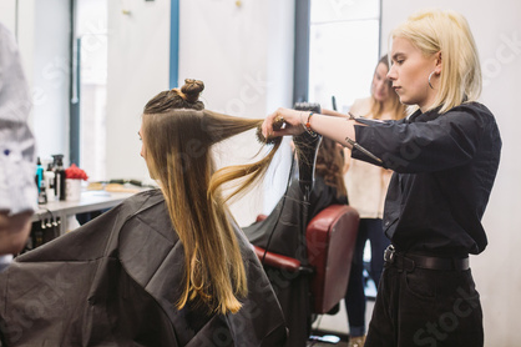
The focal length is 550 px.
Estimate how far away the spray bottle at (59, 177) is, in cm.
296.7
